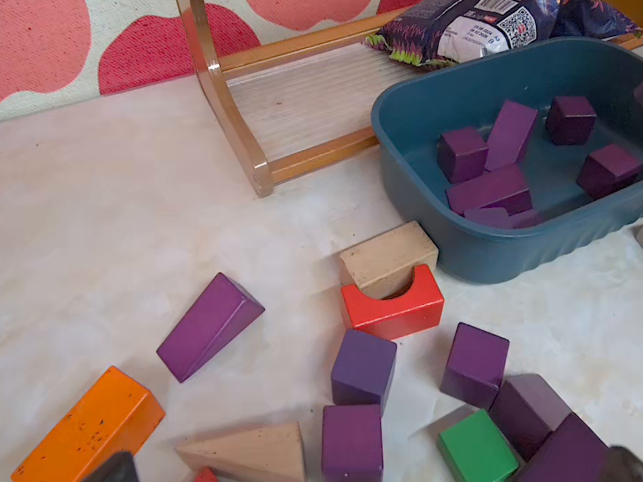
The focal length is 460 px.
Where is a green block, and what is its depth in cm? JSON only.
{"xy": [473, 445], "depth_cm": 23.2}
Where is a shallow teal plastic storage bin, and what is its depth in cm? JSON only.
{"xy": [455, 97], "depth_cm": 37.3}
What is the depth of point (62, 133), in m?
0.425
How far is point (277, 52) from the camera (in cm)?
48.4
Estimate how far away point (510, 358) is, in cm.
27.9
